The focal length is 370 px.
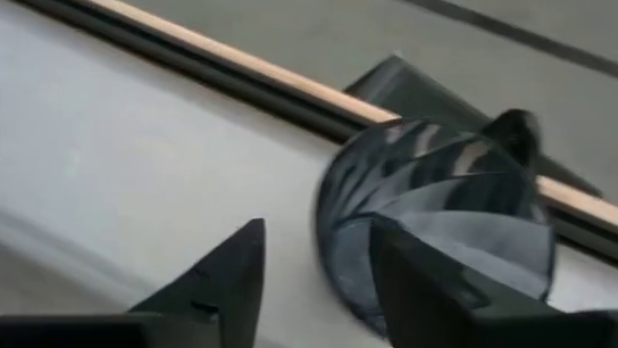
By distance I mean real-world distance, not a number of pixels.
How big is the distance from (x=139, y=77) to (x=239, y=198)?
0.483 feet

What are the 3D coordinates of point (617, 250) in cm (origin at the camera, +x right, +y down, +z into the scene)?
(21.7, 5.4, 26.7)

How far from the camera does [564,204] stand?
0.872ft

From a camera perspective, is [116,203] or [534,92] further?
[534,92]

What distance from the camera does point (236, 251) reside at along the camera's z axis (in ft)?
0.268

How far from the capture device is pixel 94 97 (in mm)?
306

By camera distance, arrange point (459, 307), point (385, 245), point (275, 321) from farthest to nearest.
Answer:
1. point (275, 321)
2. point (385, 245)
3. point (459, 307)

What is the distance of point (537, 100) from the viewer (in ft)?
4.908

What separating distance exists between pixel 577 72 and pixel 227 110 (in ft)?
5.766

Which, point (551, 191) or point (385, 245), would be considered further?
point (551, 191)

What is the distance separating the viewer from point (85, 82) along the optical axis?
315mm

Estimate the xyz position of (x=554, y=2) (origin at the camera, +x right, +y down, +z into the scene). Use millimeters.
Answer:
(1057, -736, 1633)

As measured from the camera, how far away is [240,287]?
7.1 centimetres

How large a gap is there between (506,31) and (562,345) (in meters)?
1.854

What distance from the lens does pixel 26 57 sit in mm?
331

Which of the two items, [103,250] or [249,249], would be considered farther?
[103,250]

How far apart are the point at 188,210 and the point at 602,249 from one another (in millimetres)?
296

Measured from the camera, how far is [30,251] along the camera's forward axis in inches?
9.24

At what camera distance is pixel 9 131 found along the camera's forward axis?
0.288m

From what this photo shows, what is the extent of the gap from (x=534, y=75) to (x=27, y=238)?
176.0 cm

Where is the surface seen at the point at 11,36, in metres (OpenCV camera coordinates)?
(-0.288, -0.133, 0.343)

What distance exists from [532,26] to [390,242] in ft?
6.115

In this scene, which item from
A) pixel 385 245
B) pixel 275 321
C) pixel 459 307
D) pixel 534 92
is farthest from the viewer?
pixel 534 92
